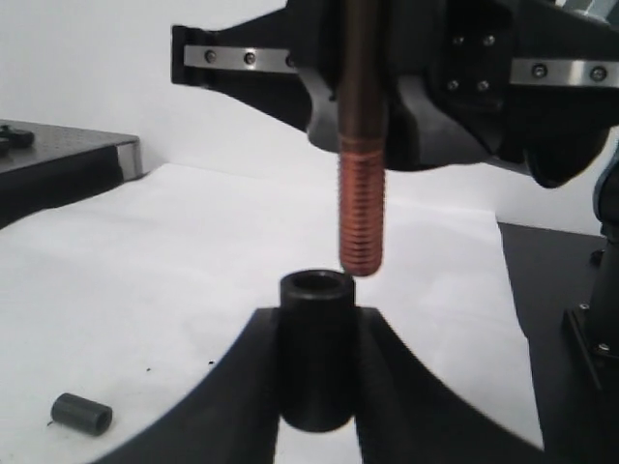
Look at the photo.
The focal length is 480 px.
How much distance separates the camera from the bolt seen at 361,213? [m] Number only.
0.120
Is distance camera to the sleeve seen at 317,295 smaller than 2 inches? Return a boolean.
False
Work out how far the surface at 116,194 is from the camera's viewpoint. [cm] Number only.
75.4
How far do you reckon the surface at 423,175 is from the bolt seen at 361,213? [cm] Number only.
67.5
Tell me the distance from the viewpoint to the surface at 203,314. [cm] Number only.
43.1
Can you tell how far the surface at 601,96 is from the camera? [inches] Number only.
5.4
